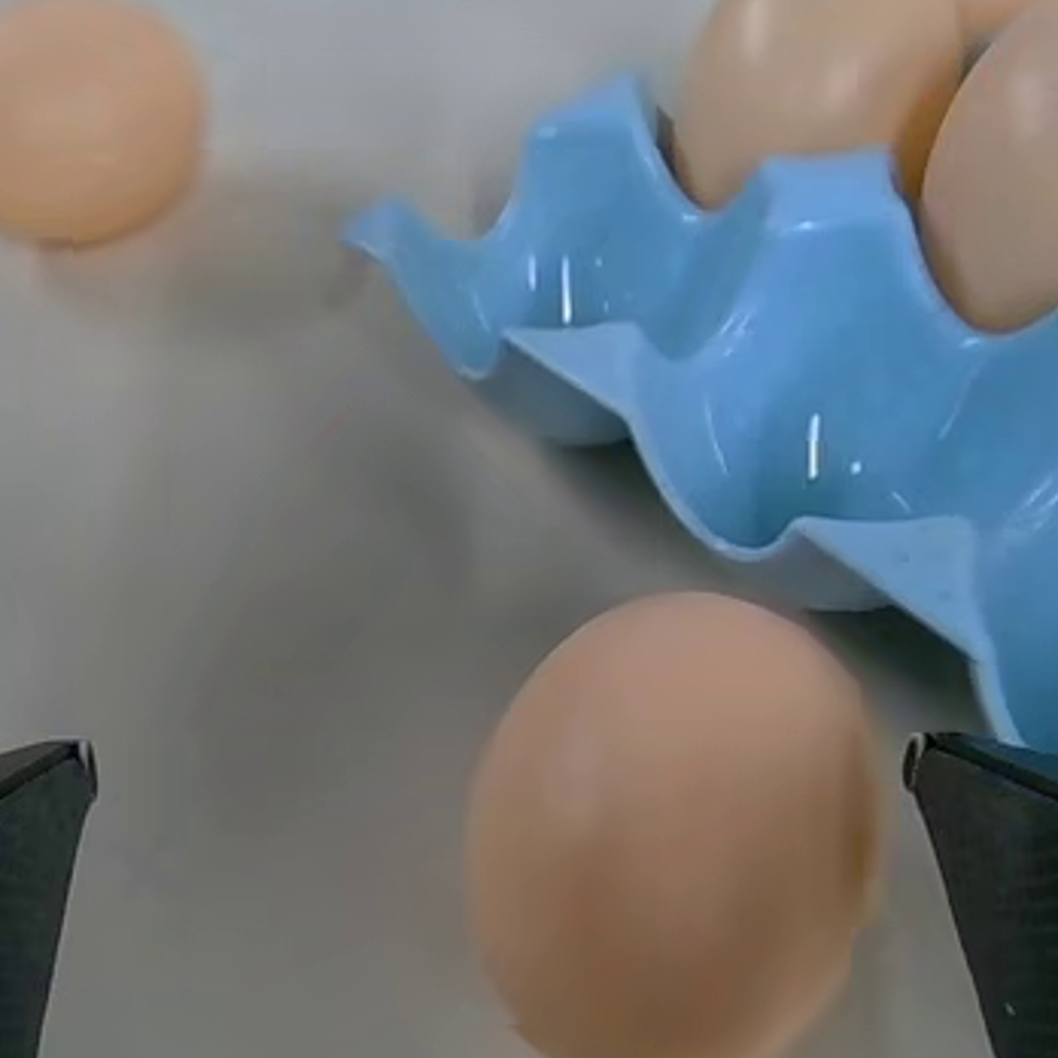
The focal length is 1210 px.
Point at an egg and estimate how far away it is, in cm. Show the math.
Pixel: (676, 807)
Opposite edges: (469, 842), (880, 842)
Size in the image = 880 - 469 = 411 px
Physical size ~ 3.6 cm
Depth = focal length * physical size / size in the image = 1210 * 3.6 / 411 = 10.6 cm
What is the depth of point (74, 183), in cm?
19.9
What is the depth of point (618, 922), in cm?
10.0
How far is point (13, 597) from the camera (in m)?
0.16
